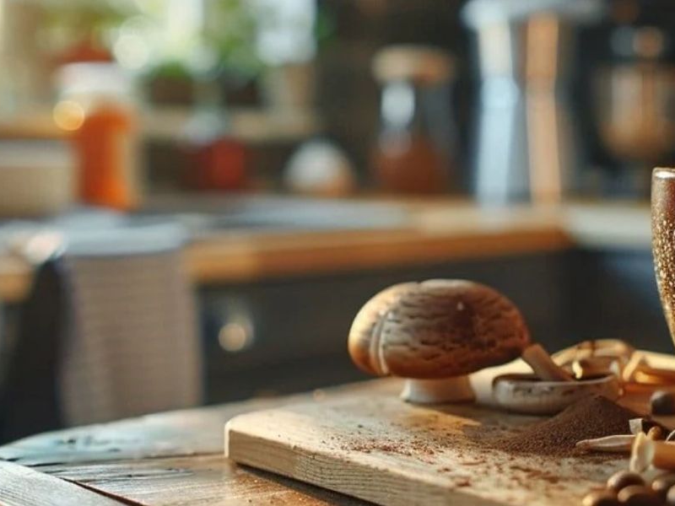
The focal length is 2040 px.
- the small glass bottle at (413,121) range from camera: 2.14m
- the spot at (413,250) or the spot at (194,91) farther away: The spot at (194,91)
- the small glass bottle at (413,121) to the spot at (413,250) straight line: 0.61m
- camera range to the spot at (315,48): 2.31m
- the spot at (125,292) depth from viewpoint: 1.24m
